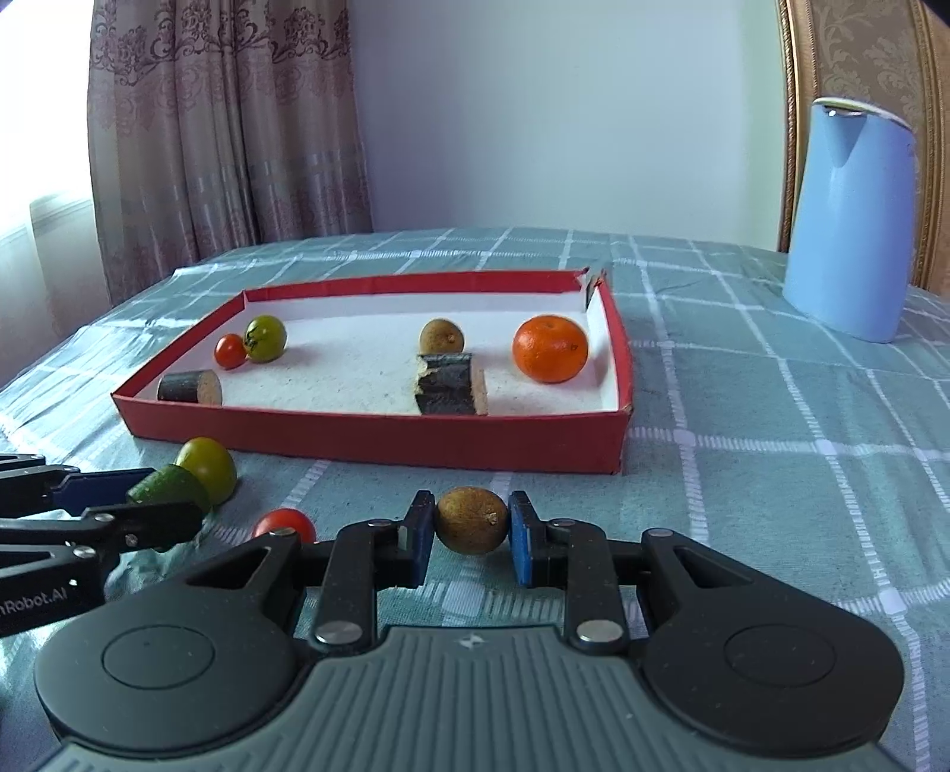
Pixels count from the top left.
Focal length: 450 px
If this image were split down the middle into two tiles, which tile would hold the green tomato near (x=266, y=337), left or right?
left
Turn the image a quarter turn counterclockwise. Which of the orange near (x=550, y=349) or the brown longan would then be further right?
the brown longan
To have a horizontal scan of the image reach the red tomato near (x=230, y=351) before the orange near (x=550, y=349), should it begin at the right or left edge?
left
Is the brown longan's center x pixel coordinate less than the green tomato near (x=266, y=337)'s?
no
Pulled directly away from the camera, would the green tomato near (x=266, y=337) lead the way ahead of the brown longan?
yes
If this photo is mirrored horizontally, which side of the brown longan will the red tomato near (x=230, y=351) be on, left or right?
right
